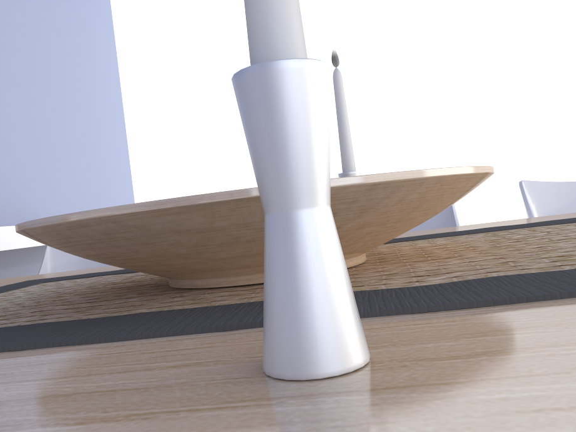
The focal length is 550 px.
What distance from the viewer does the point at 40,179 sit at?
7.87ft

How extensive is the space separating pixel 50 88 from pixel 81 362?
257 centimetres

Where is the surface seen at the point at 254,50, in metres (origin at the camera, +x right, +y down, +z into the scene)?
(-0.01, -0.07, 0.22)

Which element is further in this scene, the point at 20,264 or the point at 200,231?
the point at 20,264

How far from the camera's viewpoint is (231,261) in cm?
47

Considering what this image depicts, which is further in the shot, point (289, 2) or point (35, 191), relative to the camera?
point (35, 191)

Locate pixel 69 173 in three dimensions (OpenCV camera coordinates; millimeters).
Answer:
(-1045, -205, 2641)

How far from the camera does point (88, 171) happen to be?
9.28 ft

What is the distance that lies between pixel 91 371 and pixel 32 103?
8.00 ft

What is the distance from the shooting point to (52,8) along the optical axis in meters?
2.66

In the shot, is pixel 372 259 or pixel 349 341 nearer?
pixel 349 341

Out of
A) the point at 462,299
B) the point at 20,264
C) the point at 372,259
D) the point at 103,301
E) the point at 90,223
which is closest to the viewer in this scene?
the point at 462,299

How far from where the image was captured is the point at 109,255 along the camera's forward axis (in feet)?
1.53

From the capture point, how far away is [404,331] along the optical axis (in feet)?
0.89

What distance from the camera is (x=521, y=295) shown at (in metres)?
0.31

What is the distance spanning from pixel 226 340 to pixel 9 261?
211cm

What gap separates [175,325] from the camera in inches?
13.7

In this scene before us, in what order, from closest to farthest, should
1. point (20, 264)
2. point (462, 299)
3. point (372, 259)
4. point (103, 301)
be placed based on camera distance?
point (462, 299) < point (103, 301) < point (372, 259) < point (20, 264)

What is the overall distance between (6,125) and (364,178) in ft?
7.22

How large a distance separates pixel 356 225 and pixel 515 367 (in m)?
0.25

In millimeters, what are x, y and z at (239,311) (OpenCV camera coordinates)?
(-32, 64, 369)

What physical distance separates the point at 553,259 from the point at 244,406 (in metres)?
0.34

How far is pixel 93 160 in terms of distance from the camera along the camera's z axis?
2888 millimetres
